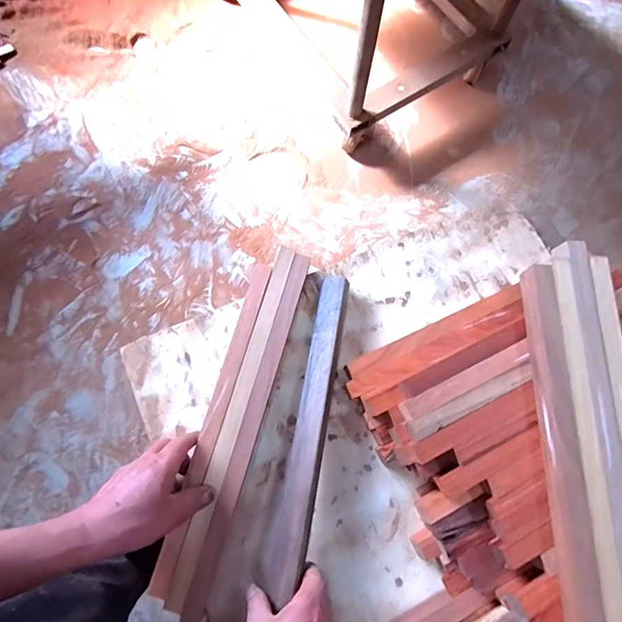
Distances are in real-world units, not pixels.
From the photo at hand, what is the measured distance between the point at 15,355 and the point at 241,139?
38.16 inches

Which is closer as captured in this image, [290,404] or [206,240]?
[290,404]

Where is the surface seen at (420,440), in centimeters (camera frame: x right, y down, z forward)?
(11.0, 13.1, 43.6)

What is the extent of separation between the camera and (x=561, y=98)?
155.8 cm

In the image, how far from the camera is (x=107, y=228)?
136.3 centimetres

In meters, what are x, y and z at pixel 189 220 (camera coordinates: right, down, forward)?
(-0.392, -0.292, 1.393)

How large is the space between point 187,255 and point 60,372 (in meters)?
0.500

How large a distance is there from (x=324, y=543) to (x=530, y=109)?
163.0cm

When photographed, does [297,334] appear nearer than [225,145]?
Yes

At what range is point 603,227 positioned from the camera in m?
1.476

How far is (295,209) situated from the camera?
141.9cm

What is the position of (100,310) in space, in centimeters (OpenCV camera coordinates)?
(-63.2, -0.1, 128.7)

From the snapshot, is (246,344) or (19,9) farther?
(19,9)

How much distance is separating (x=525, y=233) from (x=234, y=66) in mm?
1366

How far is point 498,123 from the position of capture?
5.047 ft

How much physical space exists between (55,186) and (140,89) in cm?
45.3

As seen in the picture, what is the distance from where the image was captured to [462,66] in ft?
4.542

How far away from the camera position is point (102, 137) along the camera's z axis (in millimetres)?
1434

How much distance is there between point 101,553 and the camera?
0.363 m

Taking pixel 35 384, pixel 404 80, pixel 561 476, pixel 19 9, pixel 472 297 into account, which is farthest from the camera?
pixel 19 9

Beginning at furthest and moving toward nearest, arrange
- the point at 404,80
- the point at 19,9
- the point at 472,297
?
the point at 19,9, the point at 404,80, the point at 472,297

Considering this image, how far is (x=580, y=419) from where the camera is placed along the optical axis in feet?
1.375

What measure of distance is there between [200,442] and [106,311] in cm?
96.1
